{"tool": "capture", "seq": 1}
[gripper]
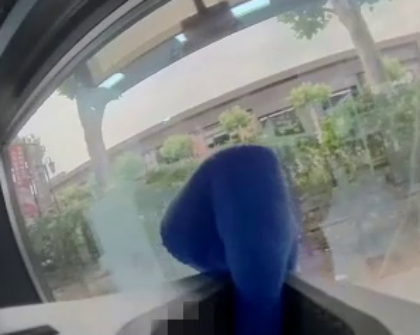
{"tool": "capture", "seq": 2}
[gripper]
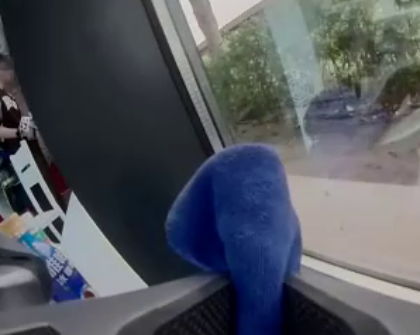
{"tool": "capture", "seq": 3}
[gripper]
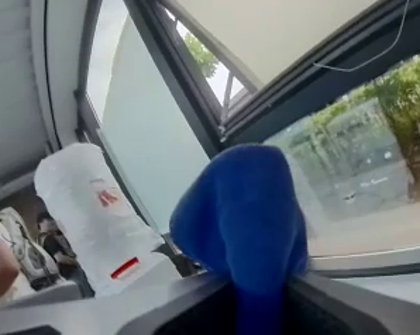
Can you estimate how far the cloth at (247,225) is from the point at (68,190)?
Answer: 778 mm
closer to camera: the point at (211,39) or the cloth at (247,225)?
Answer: the cloth at (247,225)
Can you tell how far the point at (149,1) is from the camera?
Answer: 834 mm
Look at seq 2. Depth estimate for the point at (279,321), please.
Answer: 82 mm
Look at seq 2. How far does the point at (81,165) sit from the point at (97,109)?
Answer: 49 mm
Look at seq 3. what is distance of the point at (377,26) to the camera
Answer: 297 mm
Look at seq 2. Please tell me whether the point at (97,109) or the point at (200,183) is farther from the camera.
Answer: the point at (97,109)
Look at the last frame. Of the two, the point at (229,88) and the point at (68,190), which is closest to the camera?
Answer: the point at (68,190)
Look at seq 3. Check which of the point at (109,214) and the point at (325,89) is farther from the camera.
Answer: the point at (109,214)
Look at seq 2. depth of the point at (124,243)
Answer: 200 mm
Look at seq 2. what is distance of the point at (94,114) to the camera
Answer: 167 mm
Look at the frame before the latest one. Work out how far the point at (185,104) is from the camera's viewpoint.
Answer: 187 mm
